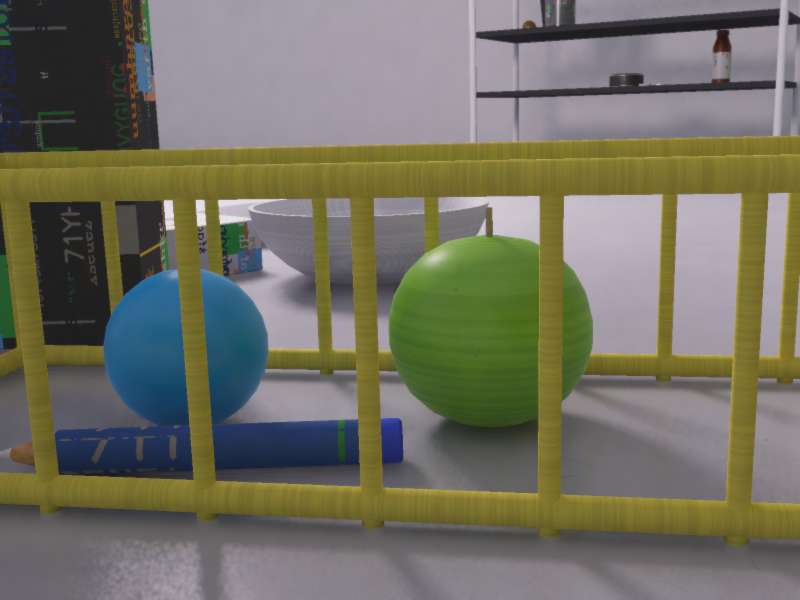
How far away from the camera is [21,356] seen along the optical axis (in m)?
0.394

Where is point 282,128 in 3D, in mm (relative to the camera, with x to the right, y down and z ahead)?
(-465, -679, 3537)

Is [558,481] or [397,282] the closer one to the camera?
[558,481]

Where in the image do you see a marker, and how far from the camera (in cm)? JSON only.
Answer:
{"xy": [227, 445], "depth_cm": 27.3}

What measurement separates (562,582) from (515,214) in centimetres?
77.9

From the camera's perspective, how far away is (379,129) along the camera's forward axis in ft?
10.872

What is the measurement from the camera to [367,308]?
0.225 metres

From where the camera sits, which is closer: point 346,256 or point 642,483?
point 642,483

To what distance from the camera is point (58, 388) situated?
37.1cm

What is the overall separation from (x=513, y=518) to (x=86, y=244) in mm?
281

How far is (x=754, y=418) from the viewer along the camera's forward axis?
216mm

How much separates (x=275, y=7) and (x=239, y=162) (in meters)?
3.288

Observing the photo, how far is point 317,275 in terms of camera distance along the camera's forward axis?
0.372m

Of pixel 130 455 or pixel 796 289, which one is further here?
pixel 796 289

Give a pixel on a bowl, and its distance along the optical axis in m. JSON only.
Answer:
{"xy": [390, 232], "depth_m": 0.530}

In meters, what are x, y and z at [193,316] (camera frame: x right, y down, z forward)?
(-0.054, 0.004, 0.233)

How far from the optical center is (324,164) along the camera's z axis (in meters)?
0.220

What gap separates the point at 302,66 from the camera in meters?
3.434

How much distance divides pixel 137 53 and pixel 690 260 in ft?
1.333
